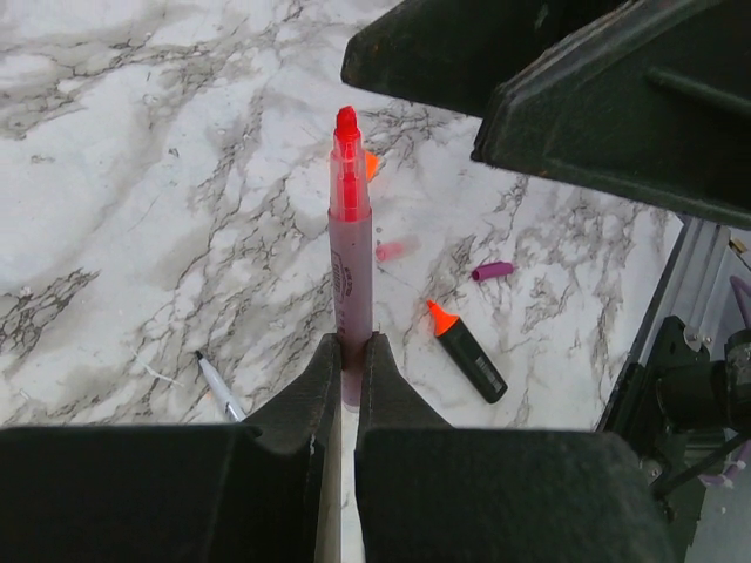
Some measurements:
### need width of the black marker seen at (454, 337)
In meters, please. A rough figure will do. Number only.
0.02

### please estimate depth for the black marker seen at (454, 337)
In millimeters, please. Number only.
369

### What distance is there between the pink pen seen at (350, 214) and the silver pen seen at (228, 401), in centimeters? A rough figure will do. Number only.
22

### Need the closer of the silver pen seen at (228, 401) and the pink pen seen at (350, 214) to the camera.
pink pen

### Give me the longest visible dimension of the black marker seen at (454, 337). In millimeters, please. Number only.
97

